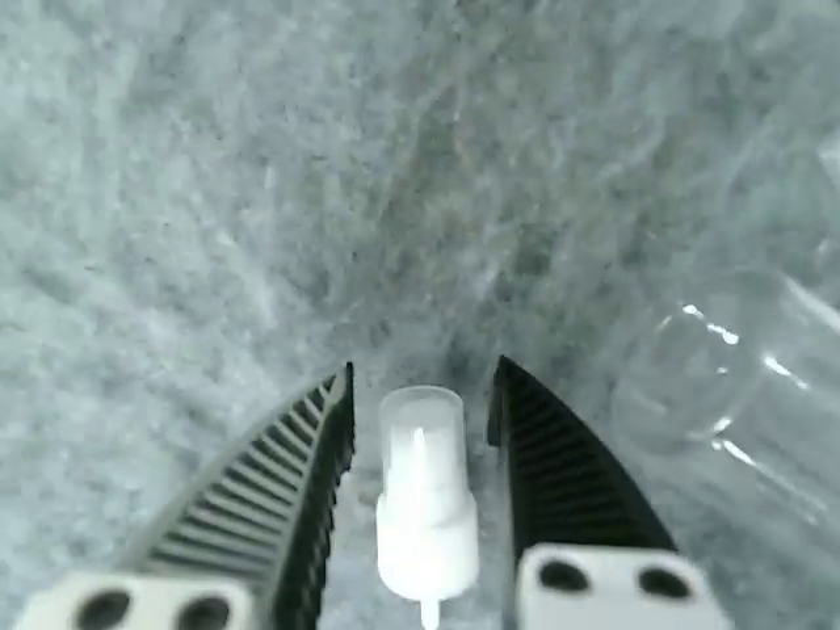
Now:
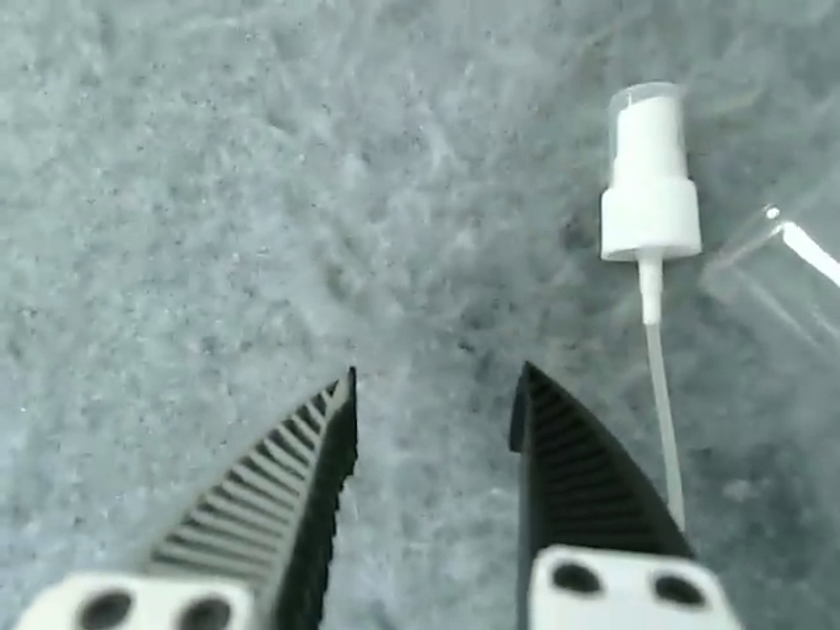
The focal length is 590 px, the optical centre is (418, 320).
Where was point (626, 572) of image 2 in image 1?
on the gripper
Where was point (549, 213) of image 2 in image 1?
[429, 339]
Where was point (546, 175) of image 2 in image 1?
[416, 295]
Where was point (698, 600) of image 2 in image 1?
on the gripper
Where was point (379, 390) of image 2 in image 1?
hidden
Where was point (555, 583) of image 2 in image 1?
on the gripper
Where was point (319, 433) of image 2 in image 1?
on the gripper
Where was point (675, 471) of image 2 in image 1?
hidden
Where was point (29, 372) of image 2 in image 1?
out of view
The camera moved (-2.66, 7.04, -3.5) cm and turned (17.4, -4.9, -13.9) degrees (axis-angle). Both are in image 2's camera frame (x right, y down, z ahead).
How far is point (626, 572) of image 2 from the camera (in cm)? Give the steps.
Match in image 1: it moves with the camera, so can't triangulate
Depth by eye ~ 7.5 cm
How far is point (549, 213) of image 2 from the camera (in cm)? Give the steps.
Match in image 1: (429, 339)
Lens distortion: small
With the camera's turn undone = (429, 339) rotated by (-17.4, 4.9, 13.9) degrees = (454, 533)
Disparity in y = 533 - 213 = 320 px
Pixels from centre = 533 - 320 = 213 px
Depth = (focal length * move down - pixels from centre * move ahead) / disparity = (590 * 7.04 - 213 * (-3.5)) / 320 = (4153.6 - (-745.5)) / 320 = 4899.1 / 320 = 15.3 cm
